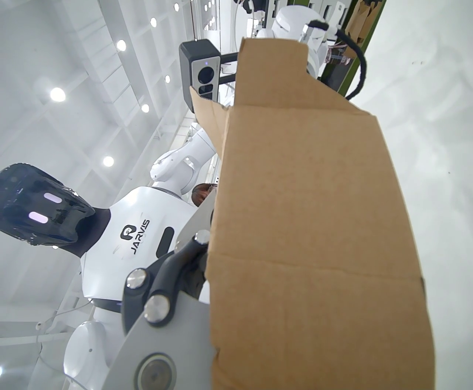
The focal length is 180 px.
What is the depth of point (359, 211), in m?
0.06
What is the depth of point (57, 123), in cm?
327.4
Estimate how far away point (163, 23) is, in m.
4.82
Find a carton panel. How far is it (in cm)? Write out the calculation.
Position in the image: (313, 221)
Opposite edges: (212, 223), (406, 209)
Span in pixels = √((406 - 212)² + (223 - 209)²) = 195 px
True span ≈ 7.0 cm
Distance from the camera = focal length × true span / span in pixels = 180 × 7.0 / 195 = 6.5 cm
